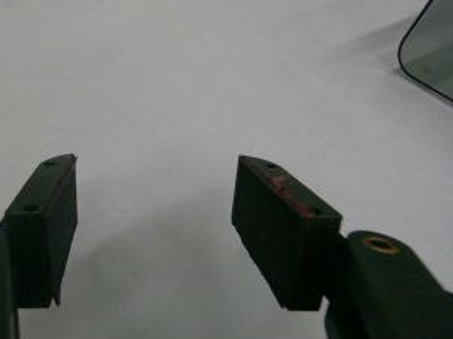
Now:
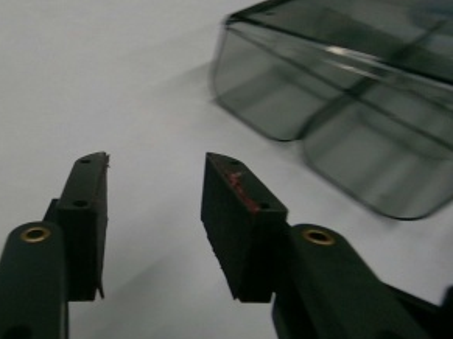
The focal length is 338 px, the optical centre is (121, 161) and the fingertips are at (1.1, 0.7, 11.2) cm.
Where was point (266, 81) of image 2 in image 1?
out of view
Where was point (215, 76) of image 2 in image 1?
[403, 42]
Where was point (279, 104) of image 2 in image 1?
out of view
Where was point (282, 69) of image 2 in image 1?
out of view
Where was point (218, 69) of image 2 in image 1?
[411, 32]
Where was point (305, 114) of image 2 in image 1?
out of view
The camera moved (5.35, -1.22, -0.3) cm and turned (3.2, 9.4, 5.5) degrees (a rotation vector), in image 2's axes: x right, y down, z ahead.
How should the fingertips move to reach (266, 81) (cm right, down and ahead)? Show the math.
Match in image 1: out of view, so can't triangulate
Estimated depth ≈ 17.0 cm
Right of the camera = (x - centre x) * depth / focal length = (266 - 121) * 17.0 / 338 = 7.3 cm
Down from the camera = (y - centre y) * depth / focal length = (81 - 161) * 17.0 / 338 = -4.0 cm
From the fingertips = (right, down, depth) - fingertips = (7.3, -4.0, 17.0) - (1.1, 0.7, 11.2) = (6.2, -4.7, 5.8) cm
Between the fingers? no
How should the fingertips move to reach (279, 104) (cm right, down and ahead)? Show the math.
Match in image 1: out of view, so can't triangulate
Estimated depth ≈ 17.1 cm
Right of the camera = (x - centre x) * depth / focal length = (279 - 121) * 17.1 / 338 = 8.0 cm
Down from the camera = (y - centre y) * depth / focal length = (104 - 161) * 17.1 / 338 = -2.9 cm
From the fingertips = (right, down, depth) - fingertips = (8.0, -2.9, 17.1) - (1.1, 0.7, 11.2) = (6.9, -3.6, 5.9) cm
Between the fingers? no
